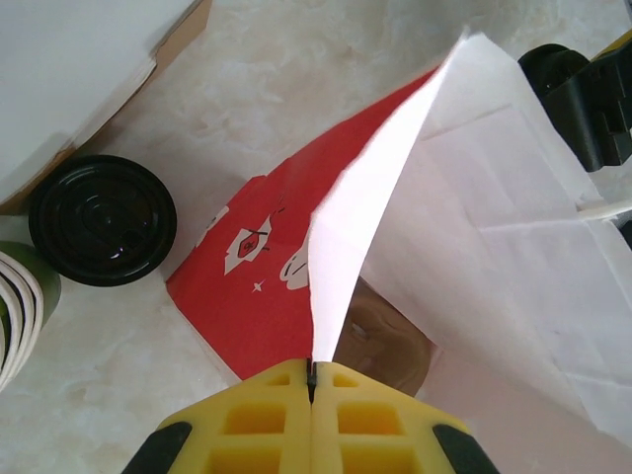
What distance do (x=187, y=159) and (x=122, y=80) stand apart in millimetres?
75

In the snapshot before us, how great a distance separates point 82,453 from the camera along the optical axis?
0.978 ft

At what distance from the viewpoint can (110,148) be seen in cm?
29.3

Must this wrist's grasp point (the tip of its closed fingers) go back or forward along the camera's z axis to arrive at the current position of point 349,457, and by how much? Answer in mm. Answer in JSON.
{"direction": "back", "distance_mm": 35}

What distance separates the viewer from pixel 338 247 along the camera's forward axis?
9.8 centimetres

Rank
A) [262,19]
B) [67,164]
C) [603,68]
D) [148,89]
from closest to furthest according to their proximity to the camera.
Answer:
[603,68] → [67,164] → [148,89] → [262,19]

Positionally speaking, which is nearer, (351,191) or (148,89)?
(351,191)

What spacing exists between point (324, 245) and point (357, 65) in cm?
31.6

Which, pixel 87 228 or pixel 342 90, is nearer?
pixel 87 228

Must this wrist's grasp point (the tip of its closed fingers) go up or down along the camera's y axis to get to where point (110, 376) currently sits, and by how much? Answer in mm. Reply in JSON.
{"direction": "down", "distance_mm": 73}

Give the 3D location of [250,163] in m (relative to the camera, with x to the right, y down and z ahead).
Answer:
(-0.050, -0.066, 0.332)

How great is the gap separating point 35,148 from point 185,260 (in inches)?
4.87

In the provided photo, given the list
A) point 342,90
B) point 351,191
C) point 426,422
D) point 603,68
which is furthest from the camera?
point 342,90

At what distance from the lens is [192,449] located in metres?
0.058

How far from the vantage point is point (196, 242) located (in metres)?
0.319

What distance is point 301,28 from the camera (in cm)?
34.0

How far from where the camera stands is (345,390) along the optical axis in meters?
0.076

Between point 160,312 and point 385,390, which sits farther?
point 160,312

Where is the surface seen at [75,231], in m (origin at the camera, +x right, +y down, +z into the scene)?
(-0.160, -0.006, 0.263)

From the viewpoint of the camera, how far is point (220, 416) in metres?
0.067

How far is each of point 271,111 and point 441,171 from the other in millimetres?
214

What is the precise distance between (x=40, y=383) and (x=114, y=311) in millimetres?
72

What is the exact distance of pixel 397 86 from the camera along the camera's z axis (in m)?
0.377

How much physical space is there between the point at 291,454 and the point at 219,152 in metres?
0.294

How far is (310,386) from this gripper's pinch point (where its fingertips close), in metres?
0.016

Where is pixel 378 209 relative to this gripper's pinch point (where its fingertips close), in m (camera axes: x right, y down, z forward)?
(0.018, -0.042, 0.010)

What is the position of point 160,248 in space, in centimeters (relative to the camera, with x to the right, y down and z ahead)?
(-10.7, 0.6, 27.9)
